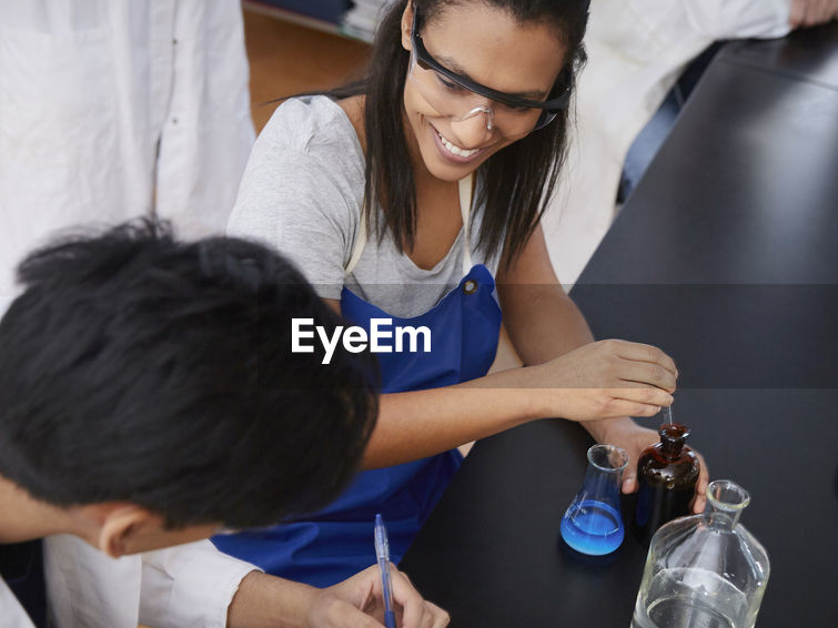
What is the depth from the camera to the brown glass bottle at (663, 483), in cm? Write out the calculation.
Opposite edges: (679, 423), (645, 544)
Actual size across the view ≈ 15.2 cm
Apparent size = sqrt((679 - 645)^2 + (544 - 423)^2) = 126 px
Focal length ≈ 1120 px
Depth = focal length * actual size / apparent size = 1120 * 15.2 / 126 = 135.1 cm
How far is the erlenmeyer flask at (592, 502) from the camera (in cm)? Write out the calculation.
Opposite edges: (595, 444), (591, 556)
Actual size across the view ≈ 13.6 cm
Apparent size = sqrt((595 - 591)^2 + (556 - 444)^2) = 112 px
Depth = focal length * actual size / apparent size = 1120 * 13.6 / 112 = 136.0 cm
